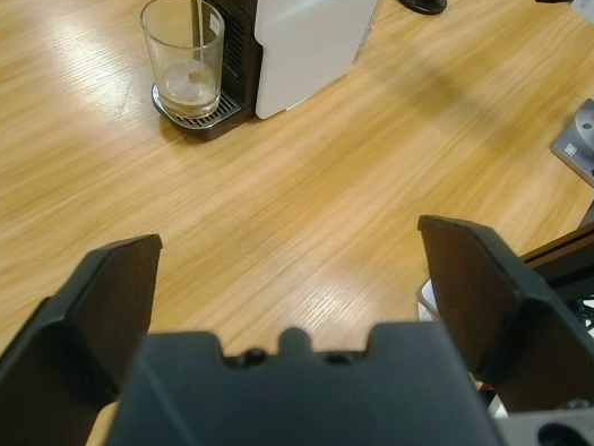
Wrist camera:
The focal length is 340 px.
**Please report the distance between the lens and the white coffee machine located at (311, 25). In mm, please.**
About 359 millimetres.

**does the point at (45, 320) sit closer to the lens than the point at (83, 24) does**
Yes.

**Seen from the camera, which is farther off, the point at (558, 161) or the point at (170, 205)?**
My answer is the point at (558, 161).

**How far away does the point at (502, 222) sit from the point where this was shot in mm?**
That's 444 millimetres.

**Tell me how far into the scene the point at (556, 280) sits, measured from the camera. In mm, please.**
It's roughly 282 millimetres from the lens.

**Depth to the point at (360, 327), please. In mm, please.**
Estimated at 331 millimetres.

